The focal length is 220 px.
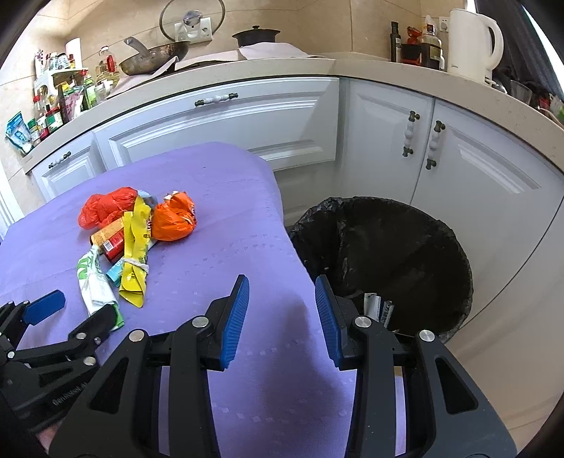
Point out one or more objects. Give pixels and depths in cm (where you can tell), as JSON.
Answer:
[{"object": "black pot", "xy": [256, 35]}, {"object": "pan", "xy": [155, 58]}, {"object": "white kettle", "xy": [472, 42]}, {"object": "black-lined bin", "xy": [388, 254], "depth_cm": 36.6}]

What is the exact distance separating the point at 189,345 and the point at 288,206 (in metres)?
0.859

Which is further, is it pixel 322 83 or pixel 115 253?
pixel 322 83

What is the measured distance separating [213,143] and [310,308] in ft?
1.264

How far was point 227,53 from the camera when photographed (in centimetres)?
52.8

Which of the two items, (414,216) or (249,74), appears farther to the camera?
(249,74)

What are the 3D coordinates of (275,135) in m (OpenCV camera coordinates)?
(-0.023, -0.289, 0.642)

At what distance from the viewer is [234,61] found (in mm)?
529

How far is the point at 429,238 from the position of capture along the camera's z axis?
307 millimetres

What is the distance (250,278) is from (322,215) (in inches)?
8.31

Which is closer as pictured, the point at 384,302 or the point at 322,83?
the point at 384,302

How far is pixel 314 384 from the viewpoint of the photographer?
9.5 centimetres

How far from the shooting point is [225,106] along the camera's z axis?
1.737ft

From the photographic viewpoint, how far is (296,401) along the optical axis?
0.291 ft

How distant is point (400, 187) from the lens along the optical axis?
0.535m

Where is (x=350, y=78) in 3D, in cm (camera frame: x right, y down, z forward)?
(21.7, -47.8, 55.1)

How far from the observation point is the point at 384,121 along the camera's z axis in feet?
1.663

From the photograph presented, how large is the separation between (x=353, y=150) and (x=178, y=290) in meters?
0.707
